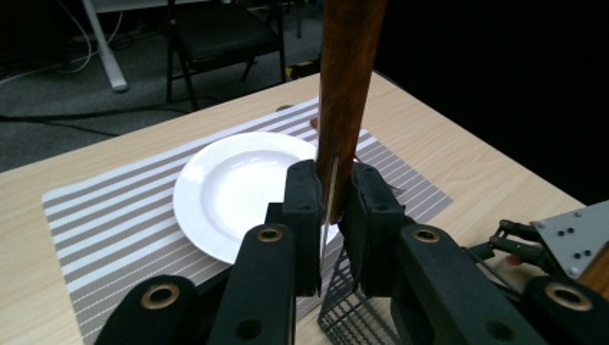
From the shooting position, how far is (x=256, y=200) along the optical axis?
40.0cm

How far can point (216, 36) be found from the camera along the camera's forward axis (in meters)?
1.175

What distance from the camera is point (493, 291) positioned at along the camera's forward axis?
0.055 m

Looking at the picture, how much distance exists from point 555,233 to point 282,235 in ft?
0.972

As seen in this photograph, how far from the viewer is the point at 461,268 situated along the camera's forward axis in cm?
6.1

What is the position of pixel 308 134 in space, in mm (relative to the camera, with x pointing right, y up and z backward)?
(6, 63, -510)

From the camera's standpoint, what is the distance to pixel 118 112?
1.497m

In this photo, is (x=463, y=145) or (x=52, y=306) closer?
(x=52, y=306)

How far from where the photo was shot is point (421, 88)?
2.784ft

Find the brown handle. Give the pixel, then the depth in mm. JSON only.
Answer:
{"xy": [349, 86], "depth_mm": 70}

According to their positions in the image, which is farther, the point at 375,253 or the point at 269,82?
the point at 269,82

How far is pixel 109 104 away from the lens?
1.540m

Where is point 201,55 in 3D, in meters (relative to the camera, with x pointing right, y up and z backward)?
(-0.365, 0.417, -1.103)

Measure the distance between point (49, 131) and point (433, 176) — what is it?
1619 mm

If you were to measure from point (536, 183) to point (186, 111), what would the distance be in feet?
4.775

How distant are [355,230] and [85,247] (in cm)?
36.8

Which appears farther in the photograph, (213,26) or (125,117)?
(125,117)

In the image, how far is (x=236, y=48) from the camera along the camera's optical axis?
116.3cm
